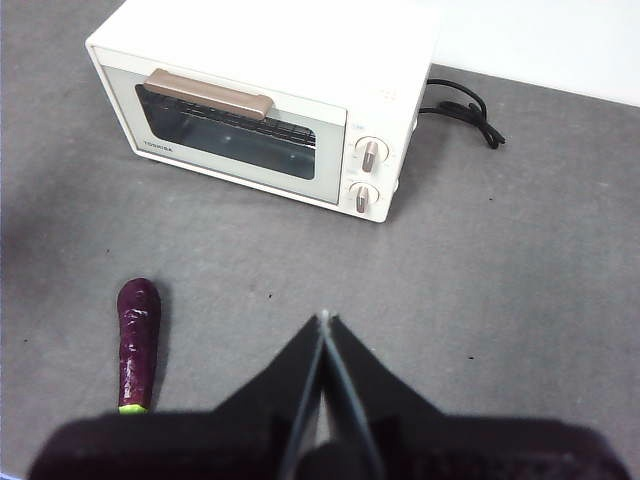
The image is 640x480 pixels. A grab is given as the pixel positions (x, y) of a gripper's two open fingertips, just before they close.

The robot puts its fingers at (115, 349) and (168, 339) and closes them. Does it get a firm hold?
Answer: Yes

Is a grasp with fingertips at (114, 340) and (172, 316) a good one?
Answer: Yes

